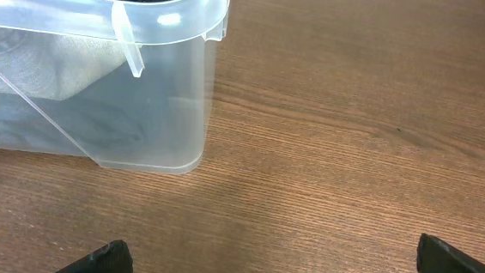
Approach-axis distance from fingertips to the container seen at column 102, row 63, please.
Still 45 mm.
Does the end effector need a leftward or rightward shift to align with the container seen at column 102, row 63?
The container seen at column 102, row 63? left.
